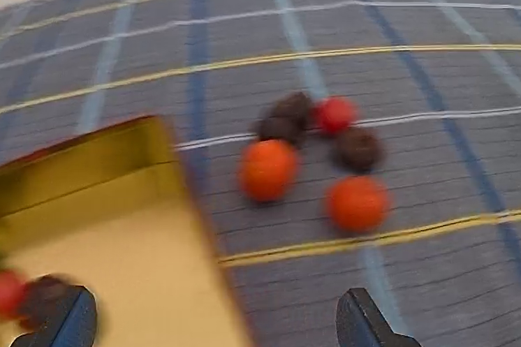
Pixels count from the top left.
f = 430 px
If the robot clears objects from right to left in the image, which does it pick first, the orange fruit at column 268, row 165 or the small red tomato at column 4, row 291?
The orange fruit
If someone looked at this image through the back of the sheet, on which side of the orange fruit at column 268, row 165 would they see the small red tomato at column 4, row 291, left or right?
Right
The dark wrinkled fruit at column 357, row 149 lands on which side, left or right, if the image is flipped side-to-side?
Left
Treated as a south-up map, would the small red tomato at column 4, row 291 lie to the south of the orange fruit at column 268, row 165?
No
